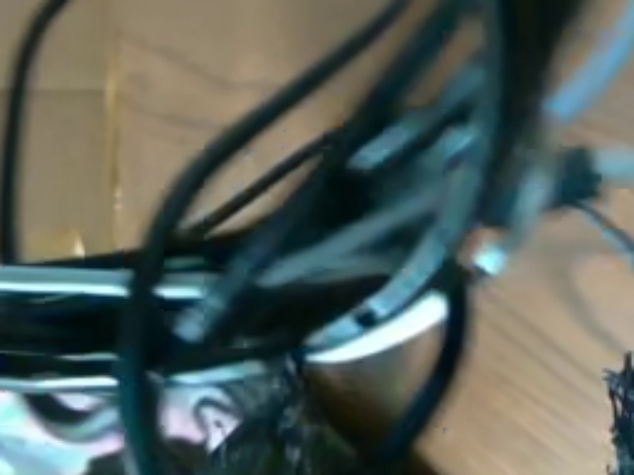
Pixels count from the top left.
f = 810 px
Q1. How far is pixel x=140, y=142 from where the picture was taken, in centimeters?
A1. 88.9 centimeters

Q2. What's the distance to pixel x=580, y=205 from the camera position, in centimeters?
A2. 34.4 centimeters

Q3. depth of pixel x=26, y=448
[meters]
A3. 1.038 meters

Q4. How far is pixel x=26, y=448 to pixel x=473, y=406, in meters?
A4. 0.753 meters

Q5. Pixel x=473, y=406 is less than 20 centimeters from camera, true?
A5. nope

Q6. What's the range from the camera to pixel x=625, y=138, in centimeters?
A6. 31.8 centimeters

